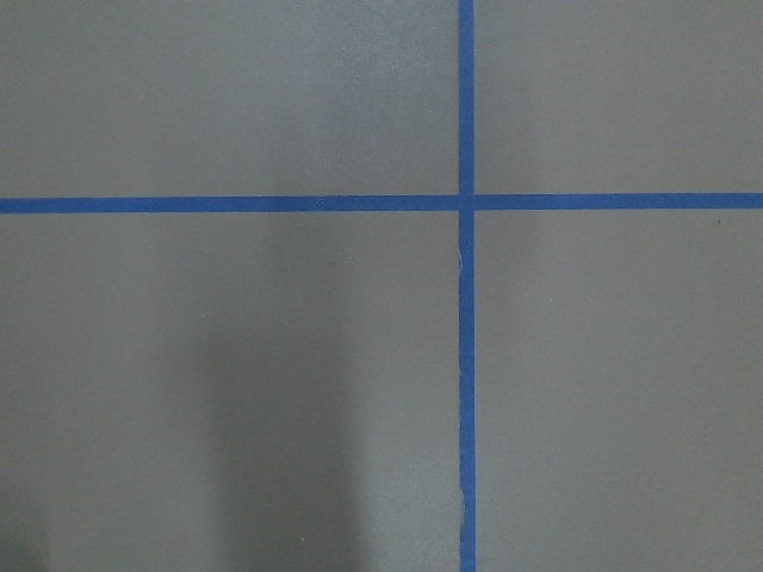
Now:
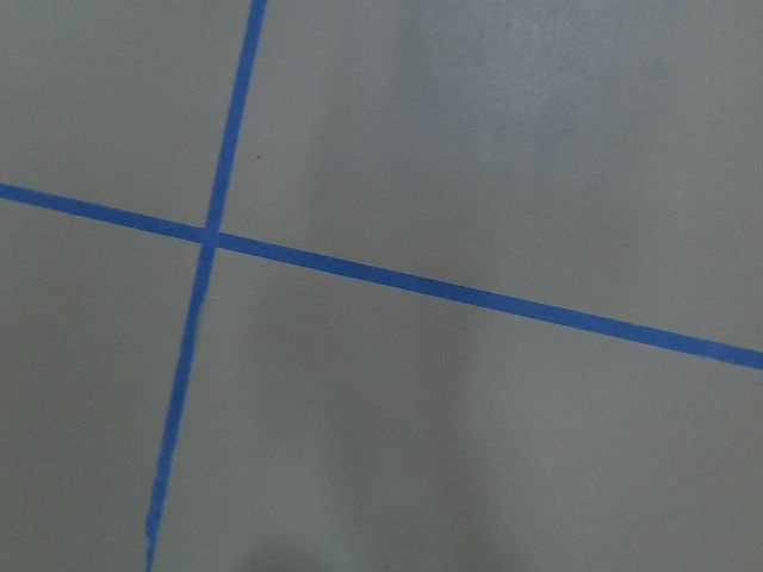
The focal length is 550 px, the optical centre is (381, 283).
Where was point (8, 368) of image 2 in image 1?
out of view
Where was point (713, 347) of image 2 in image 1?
[302, 203]
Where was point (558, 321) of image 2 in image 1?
[167, 211]
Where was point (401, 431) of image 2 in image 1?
[50, 347]
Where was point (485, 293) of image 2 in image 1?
[98, 201]
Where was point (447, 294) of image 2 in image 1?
[65, 210]
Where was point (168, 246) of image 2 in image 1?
out of view
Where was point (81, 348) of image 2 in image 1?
out of view
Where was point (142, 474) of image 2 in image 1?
out of view
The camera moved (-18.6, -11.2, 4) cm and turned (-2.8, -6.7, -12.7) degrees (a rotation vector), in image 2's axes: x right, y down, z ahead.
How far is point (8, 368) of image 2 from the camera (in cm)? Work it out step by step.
Match in image 1: out of view, so can't triangulate
Estimated depth ≈ 37.4 cm
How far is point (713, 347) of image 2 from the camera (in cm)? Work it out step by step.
Match in image 1: (302, 203)
Lens distortion: small
Without the rotation = (302, 203) rotated by (2.8, 6.7, 12.7) degrees = (388, 168)
Disparity in x = 388 − 713 = -325 px
Pixels from centre = 388 − 381 = 7 px
Depth = (focal length × move right − pixels from centre × move ahead) / disparity = (550 × (-18.6) − 7 × 4) / (-325) = (-10230 − 28) / (-325) = -10258 / (-325) = 31.6 cm
